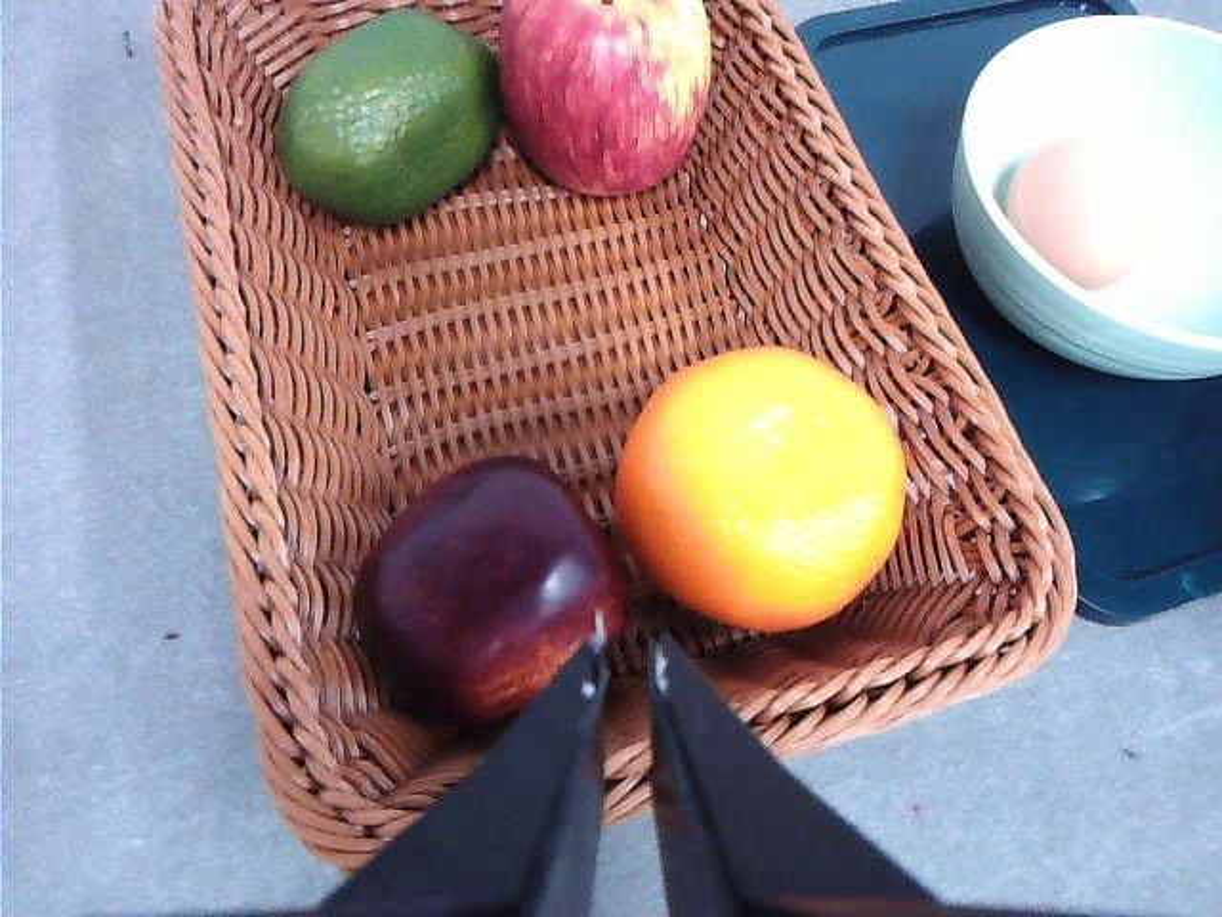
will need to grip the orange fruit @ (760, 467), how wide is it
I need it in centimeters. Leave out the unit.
7.3
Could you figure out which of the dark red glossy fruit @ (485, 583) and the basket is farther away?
basket
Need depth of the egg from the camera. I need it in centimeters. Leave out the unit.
33.4
